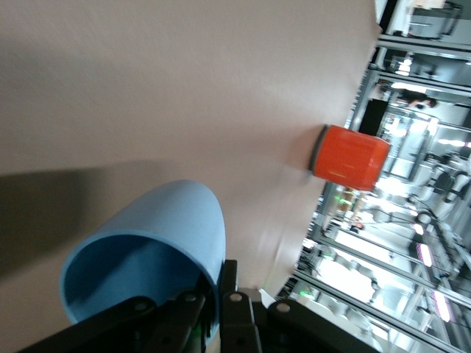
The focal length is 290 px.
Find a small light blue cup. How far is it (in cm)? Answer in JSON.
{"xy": [152, 250], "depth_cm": 20.2}
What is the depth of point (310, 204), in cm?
127.1
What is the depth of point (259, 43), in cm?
38.3
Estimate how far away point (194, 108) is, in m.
0.309
